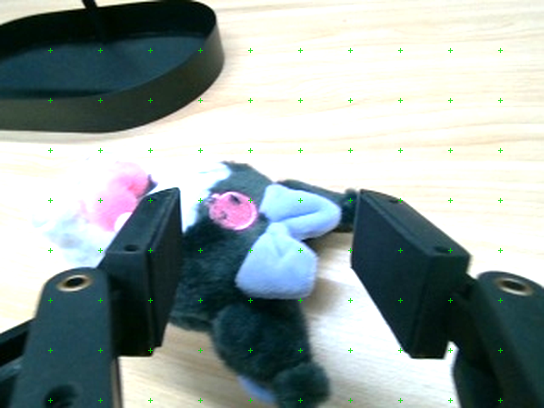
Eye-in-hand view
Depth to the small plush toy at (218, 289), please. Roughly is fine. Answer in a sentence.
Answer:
The small plush toy at (218, 289) sits about 0.11 meters away.
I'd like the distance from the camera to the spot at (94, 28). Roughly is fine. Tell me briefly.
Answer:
0.37 meters from the camera.
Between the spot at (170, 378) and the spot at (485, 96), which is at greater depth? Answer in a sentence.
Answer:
The spot at (485, 96) is more distant.
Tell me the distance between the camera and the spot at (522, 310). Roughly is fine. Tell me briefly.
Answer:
Roughly 0.06 meters.
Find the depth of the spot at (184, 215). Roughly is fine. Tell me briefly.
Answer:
About 0.12 meters from the camera.
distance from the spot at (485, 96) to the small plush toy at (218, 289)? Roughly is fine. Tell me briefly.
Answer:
0.20 meters
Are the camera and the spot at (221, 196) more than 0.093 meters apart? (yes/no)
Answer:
yes
